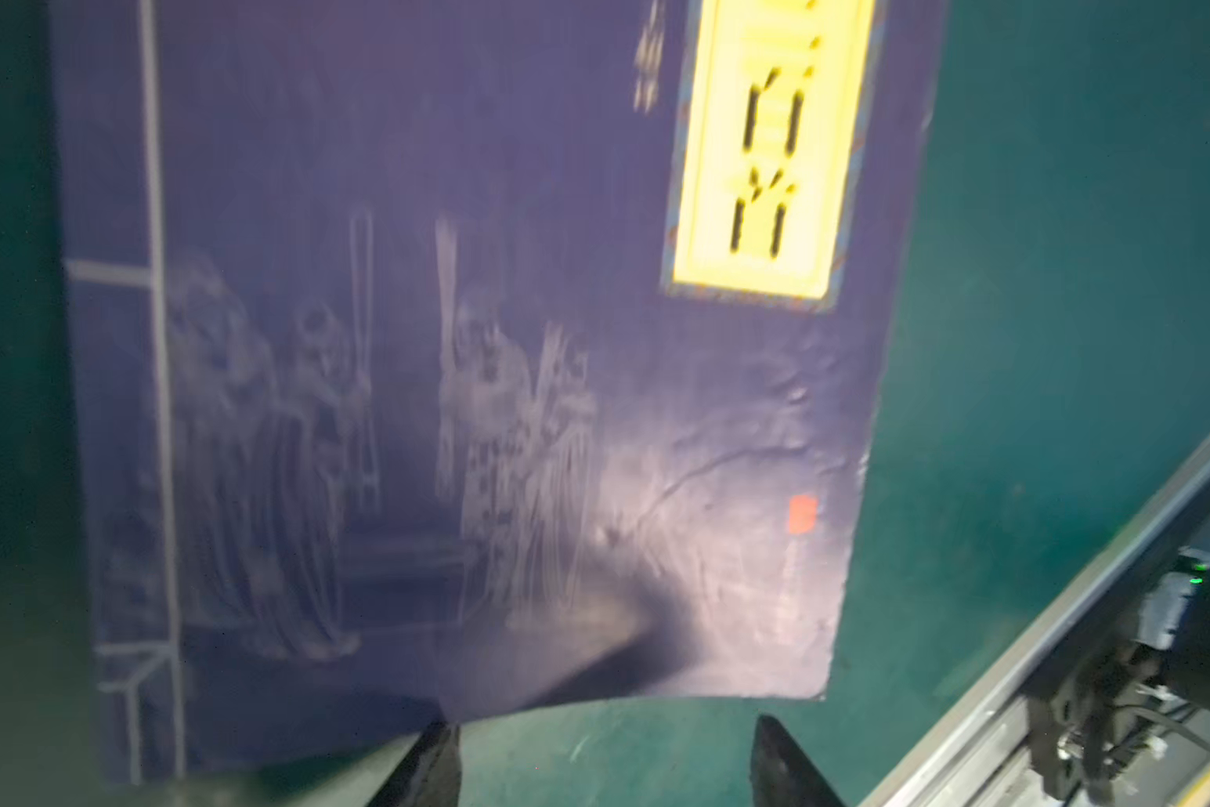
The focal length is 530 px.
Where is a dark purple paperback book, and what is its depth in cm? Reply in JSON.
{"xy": [432, 323], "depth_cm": 8.0}
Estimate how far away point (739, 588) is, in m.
0.101
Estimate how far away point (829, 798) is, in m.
0.070
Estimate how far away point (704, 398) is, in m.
0.094
